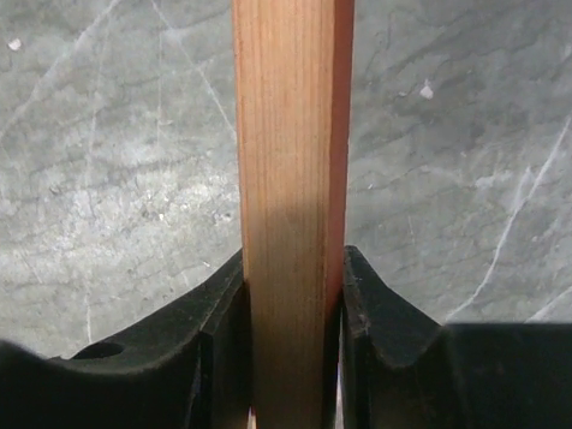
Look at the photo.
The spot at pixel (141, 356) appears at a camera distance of 0.071 metres.
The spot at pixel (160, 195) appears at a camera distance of 0.192 metres.
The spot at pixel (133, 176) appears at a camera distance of 0.189 metres.
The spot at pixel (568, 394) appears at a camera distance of 0.031 metres.
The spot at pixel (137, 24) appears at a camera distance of 0.165 metres.
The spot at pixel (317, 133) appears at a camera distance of 0.084 metres.
